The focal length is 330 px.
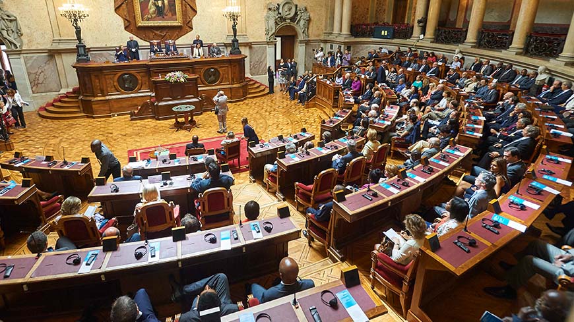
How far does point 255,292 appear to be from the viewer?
327 cm

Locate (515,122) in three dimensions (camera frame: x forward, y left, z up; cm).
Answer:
(721, -501, 84)

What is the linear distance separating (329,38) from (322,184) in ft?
47.9

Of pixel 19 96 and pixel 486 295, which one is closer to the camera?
pixel 486 295

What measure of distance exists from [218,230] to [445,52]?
14082 millimetres

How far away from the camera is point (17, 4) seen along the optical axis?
11.4 metres

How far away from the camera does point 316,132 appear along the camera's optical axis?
10039 mm

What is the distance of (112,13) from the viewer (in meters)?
13.0

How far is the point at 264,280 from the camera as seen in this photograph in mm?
4074

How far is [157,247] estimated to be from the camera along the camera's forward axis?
11.8 feet

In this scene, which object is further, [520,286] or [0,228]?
[0,228]

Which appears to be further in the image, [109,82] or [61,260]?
[109,82]

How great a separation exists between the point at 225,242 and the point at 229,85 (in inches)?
413

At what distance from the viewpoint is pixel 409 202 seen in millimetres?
5141

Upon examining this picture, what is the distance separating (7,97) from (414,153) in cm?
1090

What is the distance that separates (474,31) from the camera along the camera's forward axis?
1335 cm

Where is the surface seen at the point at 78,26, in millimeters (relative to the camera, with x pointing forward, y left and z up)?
(11344, 7191, 4635)

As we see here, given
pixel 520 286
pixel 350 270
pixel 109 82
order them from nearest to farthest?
pixel 350 270 < pixel 520 286 < pixel 109 82

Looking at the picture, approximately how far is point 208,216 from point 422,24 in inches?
609

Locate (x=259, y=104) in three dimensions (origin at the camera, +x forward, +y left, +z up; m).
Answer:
(13.23, 1.10, 2.28)

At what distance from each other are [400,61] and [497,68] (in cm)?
422

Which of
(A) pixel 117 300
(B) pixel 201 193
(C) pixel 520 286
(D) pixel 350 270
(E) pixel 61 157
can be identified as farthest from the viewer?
(E) pixel 61 157

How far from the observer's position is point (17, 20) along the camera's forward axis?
11461 mm
